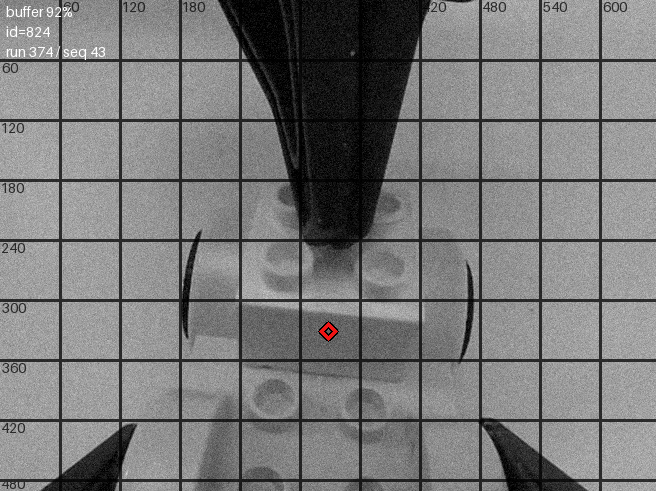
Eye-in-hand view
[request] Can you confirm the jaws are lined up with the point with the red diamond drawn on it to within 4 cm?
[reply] yes
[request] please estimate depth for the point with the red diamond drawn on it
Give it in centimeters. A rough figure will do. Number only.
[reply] 9
